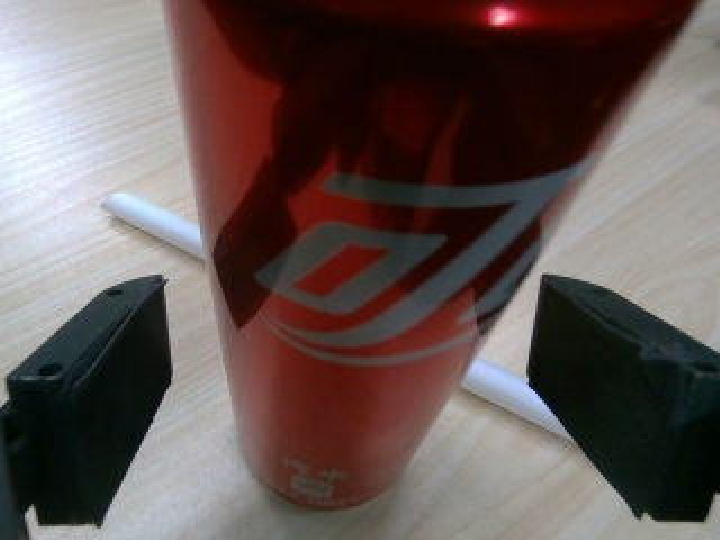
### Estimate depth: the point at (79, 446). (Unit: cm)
6.1 centimetres.

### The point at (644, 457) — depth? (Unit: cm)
7.3 centimetres.

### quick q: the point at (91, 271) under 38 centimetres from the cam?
Yes.

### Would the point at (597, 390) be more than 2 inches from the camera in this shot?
Yes.

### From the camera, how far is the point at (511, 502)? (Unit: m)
0.151 metres.

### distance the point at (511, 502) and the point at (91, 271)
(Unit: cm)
17.2 centimetres.

